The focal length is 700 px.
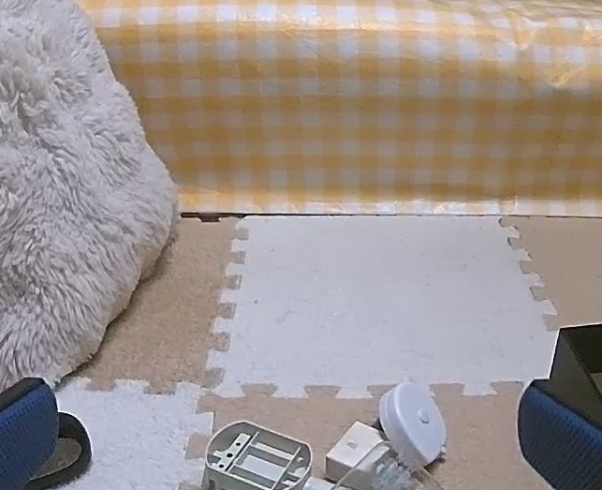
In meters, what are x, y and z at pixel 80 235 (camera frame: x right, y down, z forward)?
(-0.171, -0.007, 0.525)

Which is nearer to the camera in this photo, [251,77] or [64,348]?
[64,348]

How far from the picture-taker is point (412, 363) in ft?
1.789

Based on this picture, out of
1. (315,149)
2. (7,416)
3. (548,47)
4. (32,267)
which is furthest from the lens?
(315,149)

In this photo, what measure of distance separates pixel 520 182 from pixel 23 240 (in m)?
0.527

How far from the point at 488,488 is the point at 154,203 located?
37.5 centimetres

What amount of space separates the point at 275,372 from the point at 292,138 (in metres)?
0.284

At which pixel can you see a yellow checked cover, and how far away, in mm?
[439,81], 669 mm

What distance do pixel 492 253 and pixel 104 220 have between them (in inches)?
15.19

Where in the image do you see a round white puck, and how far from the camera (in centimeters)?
[413, 413], 44.4 centimeters

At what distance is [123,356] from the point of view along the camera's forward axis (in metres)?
0.552

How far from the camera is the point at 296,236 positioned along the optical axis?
0.731m

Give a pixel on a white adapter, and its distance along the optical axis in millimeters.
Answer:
(347, 457), 428 millimeters

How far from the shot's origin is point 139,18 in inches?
26.04

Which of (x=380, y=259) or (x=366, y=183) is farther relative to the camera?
(x=366, y=183)

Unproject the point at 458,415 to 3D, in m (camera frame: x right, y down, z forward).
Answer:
(0.114, 0.124, 0.488)

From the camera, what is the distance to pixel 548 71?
0.660m

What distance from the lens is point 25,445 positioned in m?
0.124

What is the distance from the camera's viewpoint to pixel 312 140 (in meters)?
0.729

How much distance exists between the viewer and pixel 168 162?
2.488 feet
